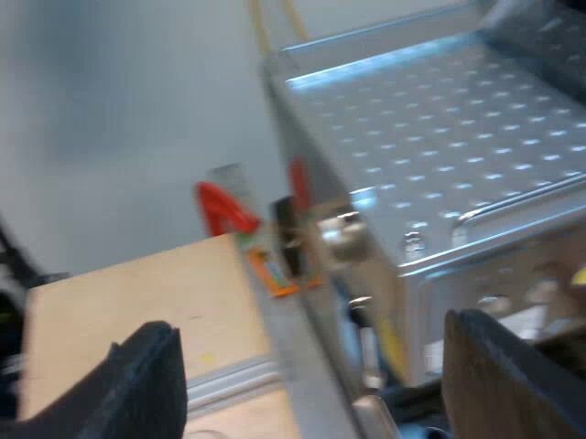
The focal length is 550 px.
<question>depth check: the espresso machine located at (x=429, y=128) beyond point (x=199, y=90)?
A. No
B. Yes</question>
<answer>A</answer>
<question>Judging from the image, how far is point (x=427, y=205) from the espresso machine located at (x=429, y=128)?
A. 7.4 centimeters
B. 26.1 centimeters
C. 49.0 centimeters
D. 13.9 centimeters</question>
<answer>A</answer>
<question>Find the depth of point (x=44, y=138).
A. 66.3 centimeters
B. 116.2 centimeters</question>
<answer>B</answer>
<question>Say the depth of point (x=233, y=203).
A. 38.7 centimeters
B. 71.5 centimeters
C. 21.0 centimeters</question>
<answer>B</answer>
